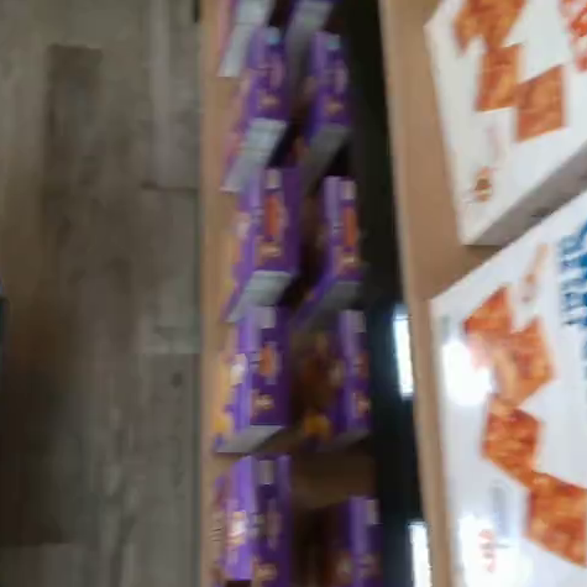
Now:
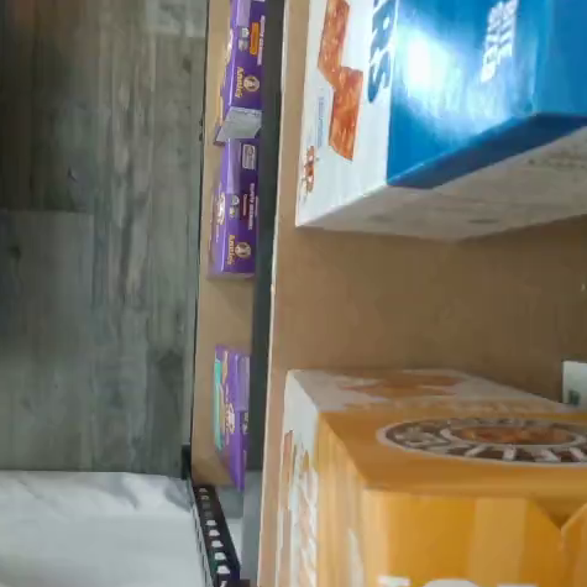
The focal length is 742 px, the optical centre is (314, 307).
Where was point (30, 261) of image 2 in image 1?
out of view
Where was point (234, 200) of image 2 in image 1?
[255, 522]
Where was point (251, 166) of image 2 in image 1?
[269, 484]
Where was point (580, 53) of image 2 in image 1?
out of view
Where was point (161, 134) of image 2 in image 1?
[152, 449]
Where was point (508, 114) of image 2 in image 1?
out of view
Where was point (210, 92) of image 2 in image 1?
[204, 406]
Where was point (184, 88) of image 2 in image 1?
[174, 403]
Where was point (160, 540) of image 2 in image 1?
out of view
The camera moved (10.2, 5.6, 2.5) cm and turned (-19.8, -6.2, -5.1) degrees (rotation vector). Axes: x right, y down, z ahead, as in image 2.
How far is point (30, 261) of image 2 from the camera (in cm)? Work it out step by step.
Same point in image 1: out of view, so can't triangulate
Depth by eye ≈ 100.1 cm
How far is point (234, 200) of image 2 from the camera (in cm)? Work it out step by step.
Same point in image 1: (255, 522)
Lens distortion: small
With the camera's turn undone = (255, 522) rotated by (19.8, 6.2, 5.1) degrees = (330, 257)
Shift in x = 330 - 234 = 96 px
Pixels from centre = 330 - 314 = 16 px
Depth = (focal length · move right - pixels from centre · move ahead) / shift = (742 · 10.2 - 16 · 2.5) / 96 = (7568.4 - 40) / 96 = 7528.4 / 96 = 78.4 cm
